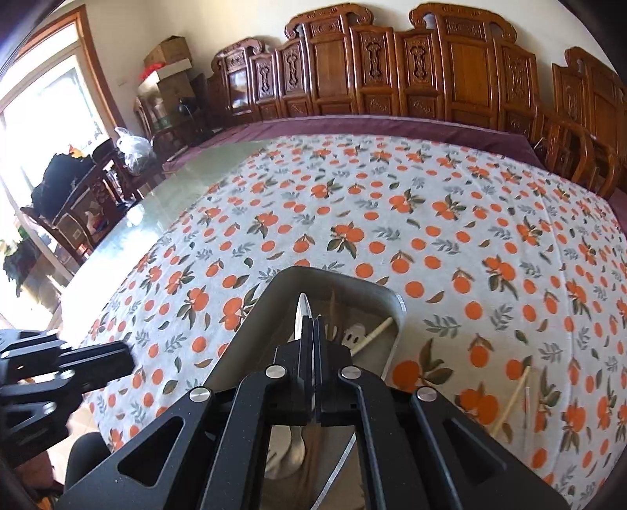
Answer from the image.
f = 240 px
How much distance separates the camera from the surface at (x=293, y=118)? -> 1207 millimetres
In this picture, how far from the camera is the surface at (x=205, y=249)? -> 370 millimetres
depth from camera for the surface at (x=252, y=179) -> 499 millimetres
What distance separates the surface at (x=303, y=256) from the camera? -> 309 millimetres
I need to know: is the surface at (x=306, y=409) over 31 millimetres from the camera? -> Yes
